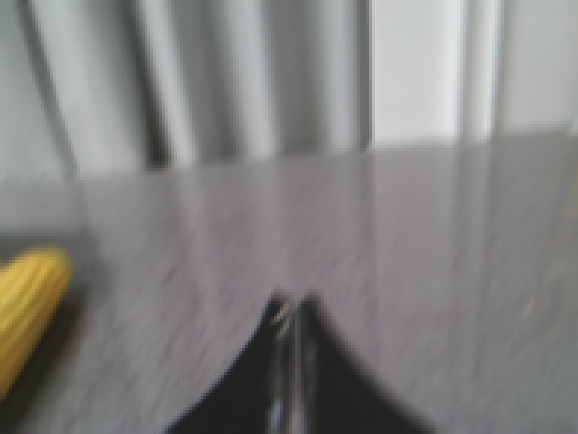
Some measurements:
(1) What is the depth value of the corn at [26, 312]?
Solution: The camera sees the corn at [26, 312] at a depth of 25.9 centimeters.
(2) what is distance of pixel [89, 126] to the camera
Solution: The camera is separated from pixel [89, 126] by 61.8 centimeters.
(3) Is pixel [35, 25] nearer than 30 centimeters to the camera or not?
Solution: no
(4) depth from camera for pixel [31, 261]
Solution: As far as I can tell, pixel [31, 261] is 30.5 centimeters from the camera.
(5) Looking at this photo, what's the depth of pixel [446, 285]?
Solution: The distance between the lens and pixel [446, 285] is 30.4 centimeters.
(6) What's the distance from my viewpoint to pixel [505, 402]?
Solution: The z-distance from the camera to pixel [505, 402] is 20.8 centimeters.
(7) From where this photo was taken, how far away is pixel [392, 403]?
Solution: As far as I can tell, pixel [392, 403] is 6.8 centimeters from the camera.
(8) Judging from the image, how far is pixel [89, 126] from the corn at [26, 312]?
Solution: The real-world distance between pixel [89, 126] and the corn at [26, 312] is approximately 41.8 centimeters.
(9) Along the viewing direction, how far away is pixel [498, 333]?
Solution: The depth of pixel [498, 333] is 25.4 centimeters.
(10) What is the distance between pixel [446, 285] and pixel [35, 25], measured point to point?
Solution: distance from pixel [446, 285] to pixel [35, 25] is roughly 58.1 centimeters
